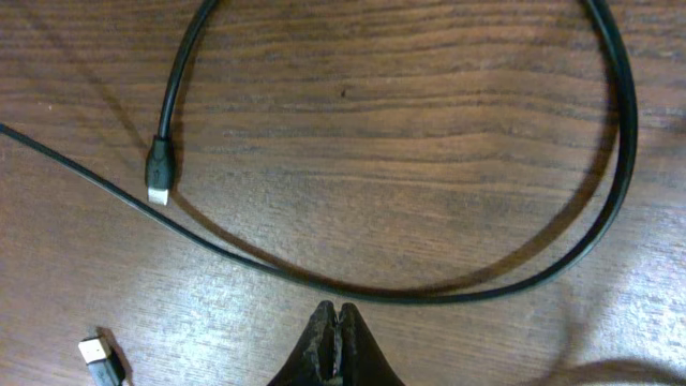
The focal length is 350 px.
point [463, 103] distance from viewpoint (cm) = 10.2
camera-to-point [601, 313] distance (cm) = 10.8
sensor-to-point [405, 77] distance (cm) = 10.5
farther from camera (point [653, 308] vs point [227, 297]) = point [227, 297]
distance from camera to point [65, 78] (cm) = 14.5
camera depth of point [146, 346] (cm) = 18.5
